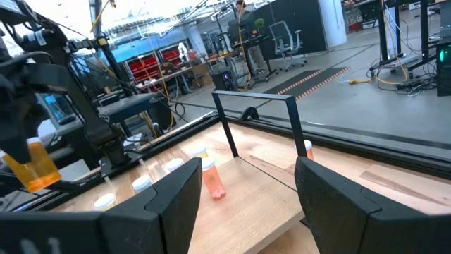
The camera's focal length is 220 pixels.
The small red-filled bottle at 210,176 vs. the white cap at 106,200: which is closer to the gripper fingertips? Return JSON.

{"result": "small red-filled bottle"}

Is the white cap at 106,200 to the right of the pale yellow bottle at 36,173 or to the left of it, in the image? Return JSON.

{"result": "right"}

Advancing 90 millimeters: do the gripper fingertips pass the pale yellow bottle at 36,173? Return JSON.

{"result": false}

